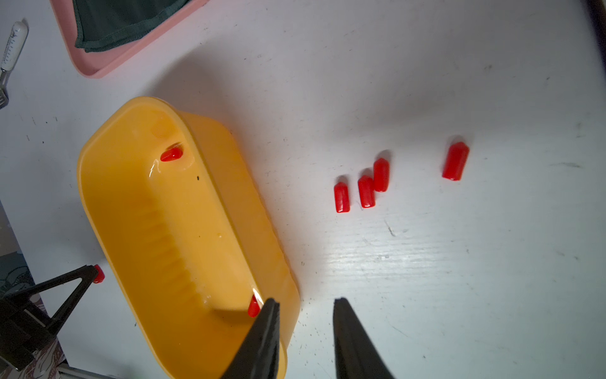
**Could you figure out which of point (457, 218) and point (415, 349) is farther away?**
point (415, 349)

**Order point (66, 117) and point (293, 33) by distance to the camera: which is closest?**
point (293, 33)

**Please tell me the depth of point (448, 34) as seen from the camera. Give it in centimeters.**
14.0 cm

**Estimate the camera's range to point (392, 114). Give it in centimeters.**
16.0 cm

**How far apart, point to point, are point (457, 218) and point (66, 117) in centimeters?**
48.2 cm

